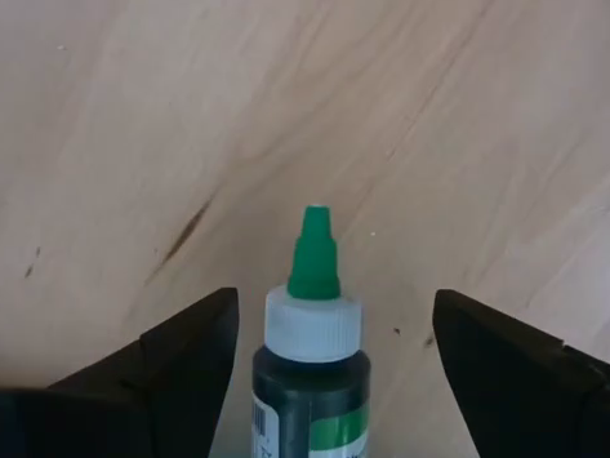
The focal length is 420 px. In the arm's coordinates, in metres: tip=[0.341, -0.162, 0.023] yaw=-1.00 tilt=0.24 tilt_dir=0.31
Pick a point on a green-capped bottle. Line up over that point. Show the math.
Green-capped bottle: at (312, 347)
Going straight down, the gripper lands at: (335, 307)
Gap right in the picture ≈ -0.007 m
Gap up in the picture ≈ -0.006 m
Picture right, in the arm's axes = (cos(yaw), sin(yaw)) = (cos(-1.00), sin(-1.00)) = (0.540, -0.841)
Picture up, in the arm's axes = (-sin(yaw), cos(yaw)) = (0.841, 0.540)
Move = gap right × picture right + gap up × picture up = -0.007 × (0.540, -0.841) + (-0.006) × (0.841, 0.540) = (-0.009, 0.003) m
New position = tip + move = (0.341, -0.162) + (-0.009, 0.003) = (0.332, -0.159) m
Length of the move = √((-0.009)² + 0.003²) = 0.009 m
Lined up before the move (within 0.02 m)? 0.009 < 0.02, so yes
